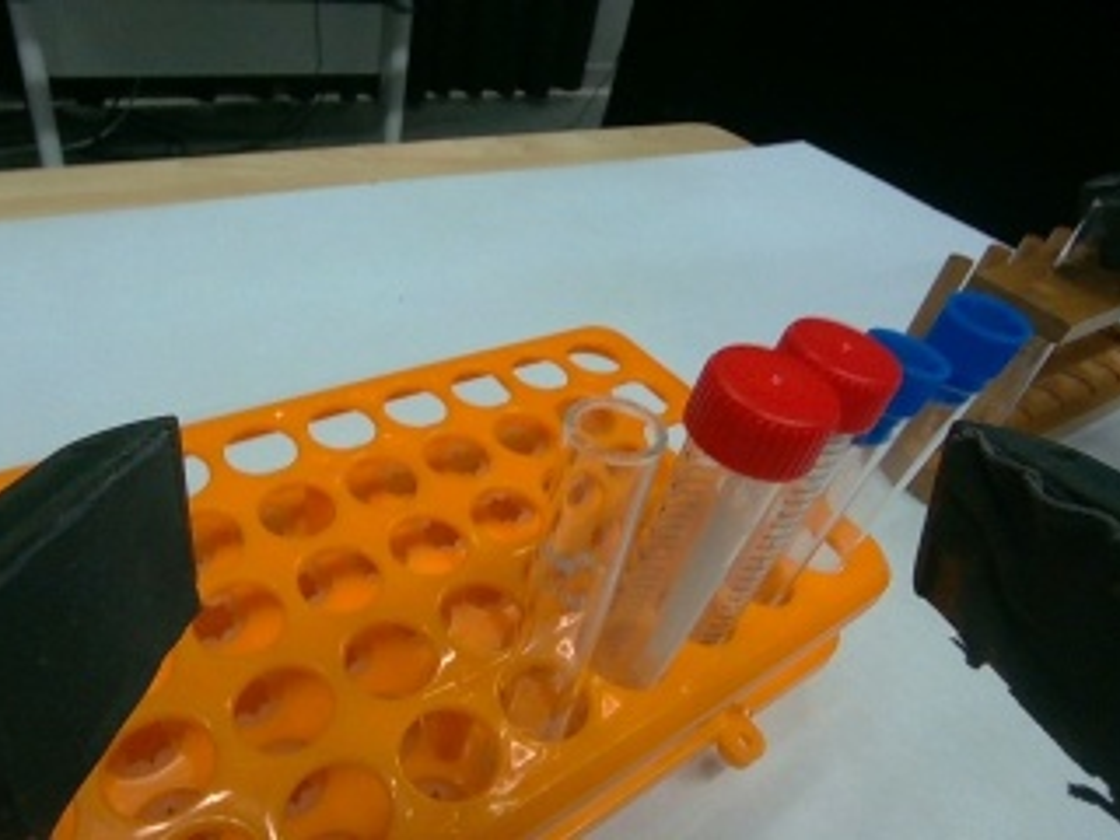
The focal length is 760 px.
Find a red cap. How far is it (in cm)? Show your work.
Position in the image: (764, 404)
Opposite edges: (697, 381), (822, 443)
Size in the image = sqrt((822 - 697)^2 + (443 - 381)^2) = 140 px
Actual size: about 2.0 cm
Distance from the camera = focal length * actual size / size in the image = 760 * 2.0 / 140 = 10.9 cm
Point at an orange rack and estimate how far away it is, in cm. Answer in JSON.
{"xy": [316, 726], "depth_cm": 14.3}
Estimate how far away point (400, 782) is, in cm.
13.3
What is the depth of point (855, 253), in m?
0.474
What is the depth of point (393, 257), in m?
0.373
